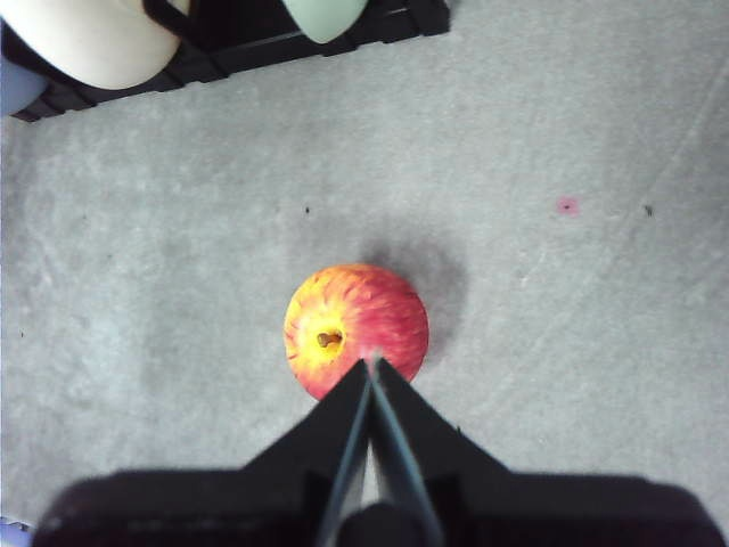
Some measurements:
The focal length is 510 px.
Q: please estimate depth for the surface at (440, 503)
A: 6.6 cm
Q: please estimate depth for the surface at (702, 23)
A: 25.2 cm
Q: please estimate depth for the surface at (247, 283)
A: 35.7 cm
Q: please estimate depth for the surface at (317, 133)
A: 34.4 cm
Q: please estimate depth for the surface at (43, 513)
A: 42.2 cm
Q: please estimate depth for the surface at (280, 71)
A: 36.2 cm
